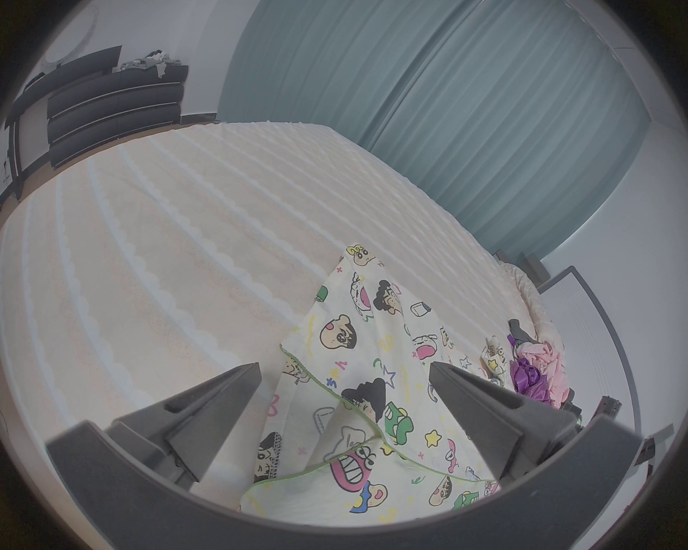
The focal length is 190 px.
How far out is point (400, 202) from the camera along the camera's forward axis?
2.013 feet

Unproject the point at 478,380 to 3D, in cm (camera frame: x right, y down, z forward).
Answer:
(5.5, 4.3, 5.8)

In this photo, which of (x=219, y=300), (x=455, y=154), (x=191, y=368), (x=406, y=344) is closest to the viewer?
(x=191, y=368)

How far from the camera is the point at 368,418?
15.2cm

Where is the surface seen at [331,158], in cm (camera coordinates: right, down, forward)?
(-3.8, -39.9, 57.6)

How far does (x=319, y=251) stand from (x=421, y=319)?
19.2cm

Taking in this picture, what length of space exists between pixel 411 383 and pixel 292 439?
0.152 metres

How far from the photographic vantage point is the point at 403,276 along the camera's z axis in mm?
342

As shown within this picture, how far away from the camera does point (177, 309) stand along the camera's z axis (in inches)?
5.45

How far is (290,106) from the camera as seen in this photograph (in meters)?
1.106

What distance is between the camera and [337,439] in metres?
0.133

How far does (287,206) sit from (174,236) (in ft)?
0.602

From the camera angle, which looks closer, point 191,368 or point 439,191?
point 191,368

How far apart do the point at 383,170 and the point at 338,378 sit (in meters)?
0.897

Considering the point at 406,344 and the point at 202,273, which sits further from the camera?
the point at 406,344

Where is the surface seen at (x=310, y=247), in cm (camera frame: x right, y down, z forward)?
(-4.8, -4.0, 27.1)

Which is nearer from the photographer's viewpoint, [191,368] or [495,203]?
[191,368]

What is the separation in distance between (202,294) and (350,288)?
17.6cm

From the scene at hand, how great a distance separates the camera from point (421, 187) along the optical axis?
121.3 cm

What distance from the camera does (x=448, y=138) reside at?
954mm

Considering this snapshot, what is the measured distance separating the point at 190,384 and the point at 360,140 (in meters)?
1.498

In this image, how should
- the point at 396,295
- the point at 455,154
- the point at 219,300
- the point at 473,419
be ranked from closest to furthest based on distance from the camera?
the point at 473,419 → the point at 219,300 → the point at 396,295 → the point at 455,154

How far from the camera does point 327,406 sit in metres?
0.149
